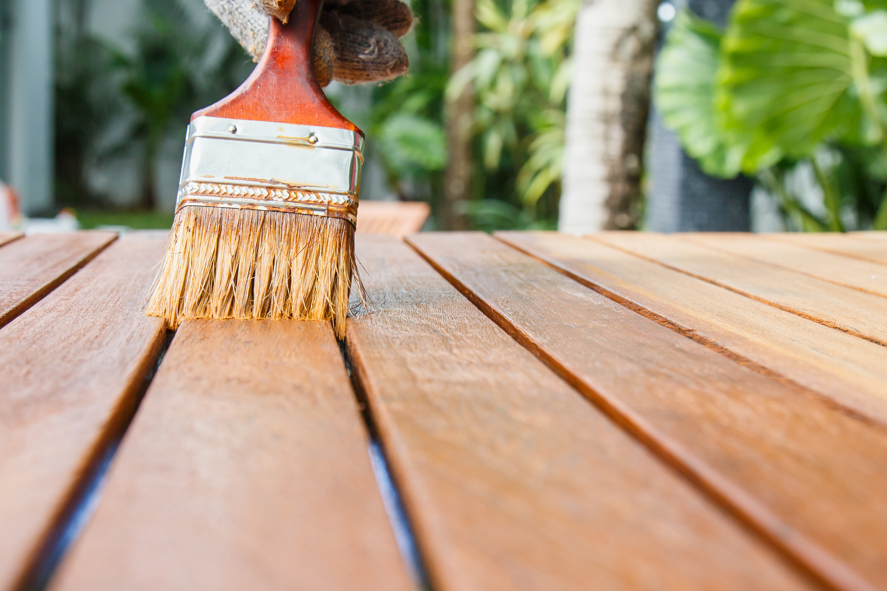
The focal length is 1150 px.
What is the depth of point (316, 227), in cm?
43.9
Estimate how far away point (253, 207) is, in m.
0.443
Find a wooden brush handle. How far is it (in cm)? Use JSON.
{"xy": [293, 33], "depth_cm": 46.8}
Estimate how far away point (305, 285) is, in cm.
43.3
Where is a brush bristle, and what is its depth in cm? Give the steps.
Location: (256, 267)
Edges: (163, 267), (356, 265)
Span in the image = √((356 - 163)² + (267 - 265)²) = 193 px
True span ≈ 7.3 cm
Distance from the camera = focal length × true span / span in the image = 1150 × 7.3 / 193 = 43.5 cm
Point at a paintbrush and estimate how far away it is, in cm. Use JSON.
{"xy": [271, 172], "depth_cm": 44.9}
